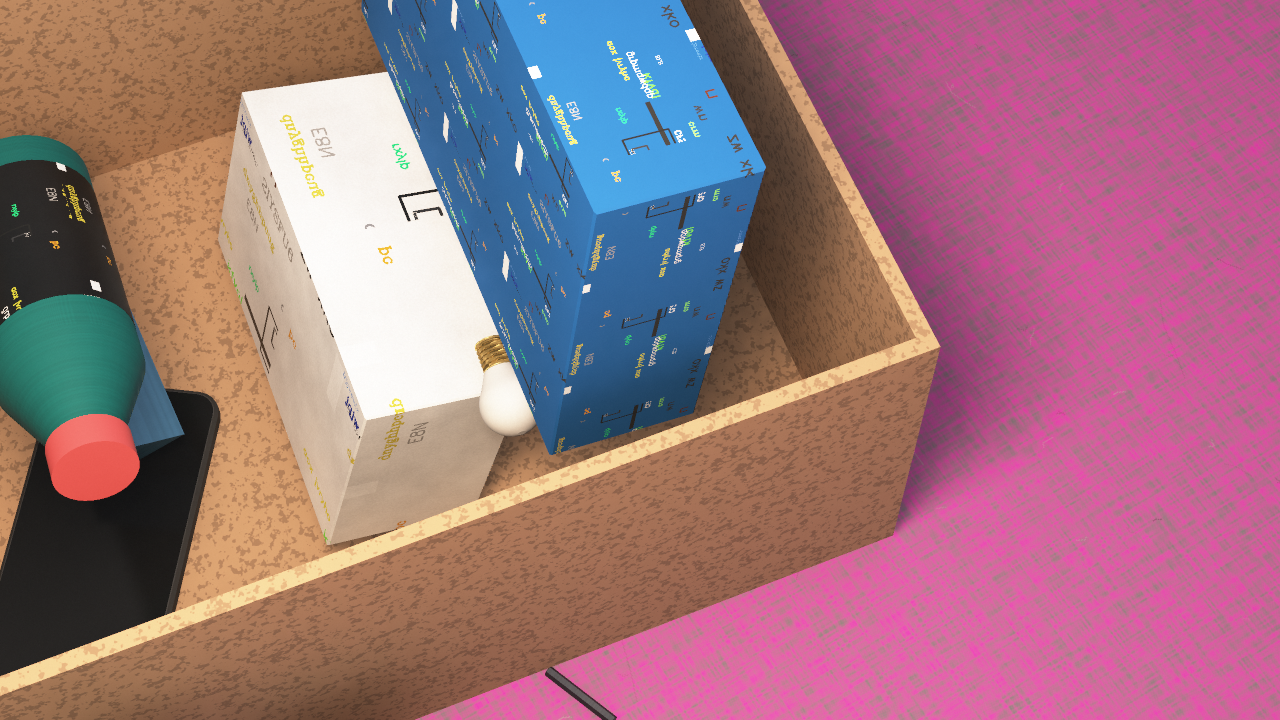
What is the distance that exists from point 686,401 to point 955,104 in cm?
27.4

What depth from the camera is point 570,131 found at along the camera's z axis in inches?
25.04

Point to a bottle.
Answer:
(65, 321)

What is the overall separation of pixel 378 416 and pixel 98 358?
0.333 ft

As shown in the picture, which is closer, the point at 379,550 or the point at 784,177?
the point at 379,550

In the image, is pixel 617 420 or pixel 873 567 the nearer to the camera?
pixel 617 420

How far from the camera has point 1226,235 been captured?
36.41 inches

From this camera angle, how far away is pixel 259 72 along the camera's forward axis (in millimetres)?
925

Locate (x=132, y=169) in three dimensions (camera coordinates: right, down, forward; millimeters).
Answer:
(-230, -86, 945)

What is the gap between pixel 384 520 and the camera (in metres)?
0.839

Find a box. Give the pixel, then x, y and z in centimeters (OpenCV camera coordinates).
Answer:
(358, 304), at (-10.6, -2.1, 78.5)

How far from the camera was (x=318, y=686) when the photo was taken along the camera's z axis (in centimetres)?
75.8

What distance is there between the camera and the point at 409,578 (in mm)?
705

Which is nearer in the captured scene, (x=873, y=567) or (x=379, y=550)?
(x=379, y=550)

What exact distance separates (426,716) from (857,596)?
0.181 metres

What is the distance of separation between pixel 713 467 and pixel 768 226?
16.3 centimetres

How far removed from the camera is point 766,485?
2.489ft

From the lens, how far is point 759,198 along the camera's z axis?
85.4cm

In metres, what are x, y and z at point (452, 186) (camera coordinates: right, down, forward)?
(-0.070, -0.065, 0.780)
